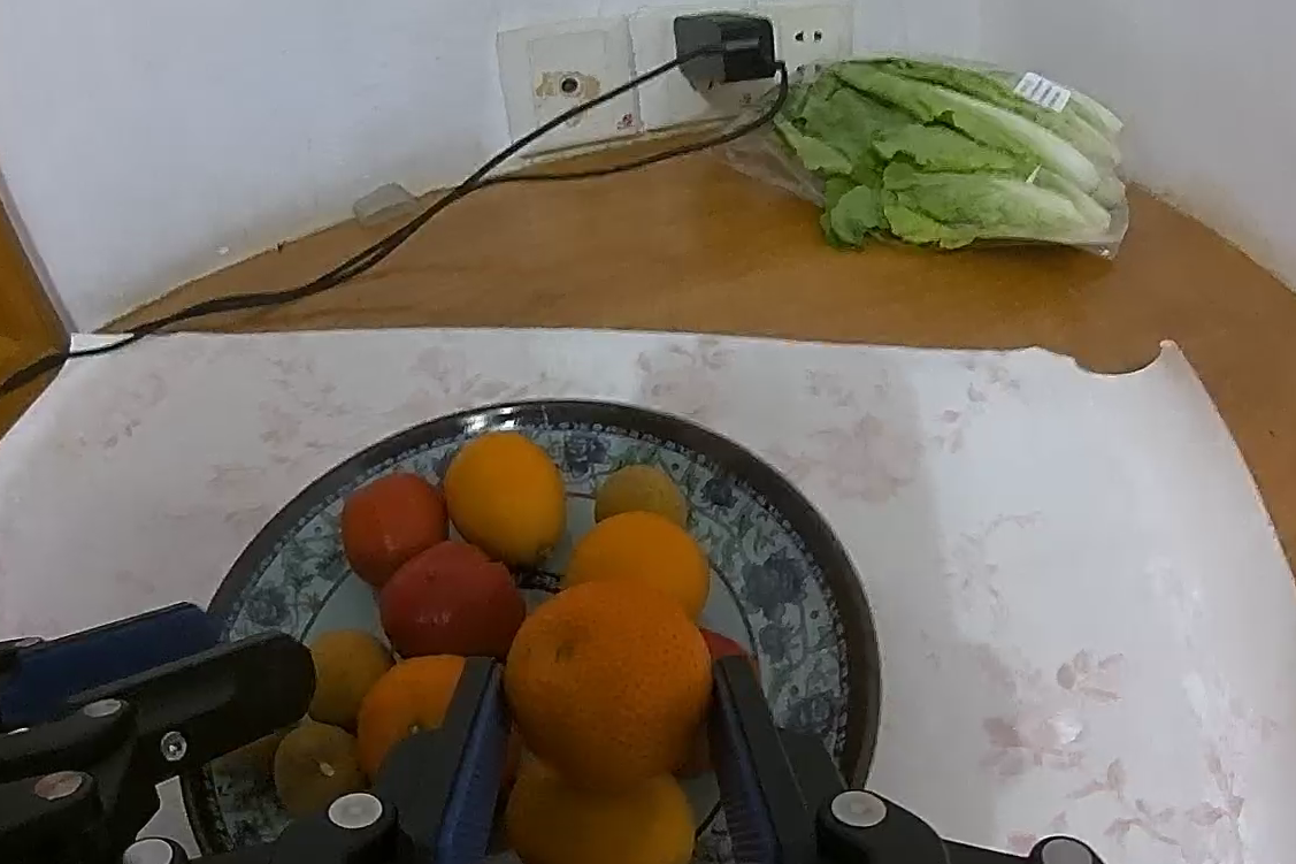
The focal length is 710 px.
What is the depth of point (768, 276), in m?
0.31
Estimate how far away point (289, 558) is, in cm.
19.5
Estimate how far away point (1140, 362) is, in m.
0.25
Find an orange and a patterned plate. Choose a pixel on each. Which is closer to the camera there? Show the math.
Orange: at (607, 674), depth: about 9.9 cm
Patterned plate: at (785, 596), depth: about 17.4 cm
Comparison: 9.9 < 17.4
Closer: orange
